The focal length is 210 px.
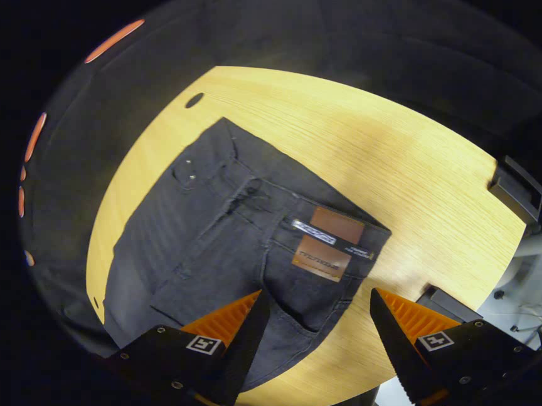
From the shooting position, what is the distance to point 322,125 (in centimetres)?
23.2

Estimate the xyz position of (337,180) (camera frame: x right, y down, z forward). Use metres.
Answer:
(0.069, -0.028, 0.203)

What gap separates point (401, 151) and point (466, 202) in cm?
10.0

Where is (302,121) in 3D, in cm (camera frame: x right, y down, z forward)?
(3.7, -12.2, 24.5)

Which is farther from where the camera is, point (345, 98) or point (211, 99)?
point (211, 99)

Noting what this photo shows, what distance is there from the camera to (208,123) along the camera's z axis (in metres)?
0.327

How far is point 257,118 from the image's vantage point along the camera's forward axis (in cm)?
28.0

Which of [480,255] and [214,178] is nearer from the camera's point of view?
[480,255]

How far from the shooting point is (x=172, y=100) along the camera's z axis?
1.449ft

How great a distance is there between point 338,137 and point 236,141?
141 millimetres

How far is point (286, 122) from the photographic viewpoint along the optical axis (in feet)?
0.835

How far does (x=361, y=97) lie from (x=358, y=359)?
14.73 inches

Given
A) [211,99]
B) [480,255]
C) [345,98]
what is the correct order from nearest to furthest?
[480,255], [345,98], [211,99]

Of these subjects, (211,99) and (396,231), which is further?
(211,99)

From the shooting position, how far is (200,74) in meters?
0.428

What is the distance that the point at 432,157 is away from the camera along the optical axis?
0.165 m

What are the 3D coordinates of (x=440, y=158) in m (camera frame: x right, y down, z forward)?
(0.184, -0.061, 0.160)

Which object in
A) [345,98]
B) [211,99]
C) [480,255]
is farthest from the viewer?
[211,99]

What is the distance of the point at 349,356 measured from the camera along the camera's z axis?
0.471ft

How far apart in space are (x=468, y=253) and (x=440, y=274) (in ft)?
0.140

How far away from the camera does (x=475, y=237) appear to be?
122mm

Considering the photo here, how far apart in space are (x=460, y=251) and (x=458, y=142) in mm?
150

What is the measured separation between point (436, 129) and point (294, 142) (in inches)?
7.21
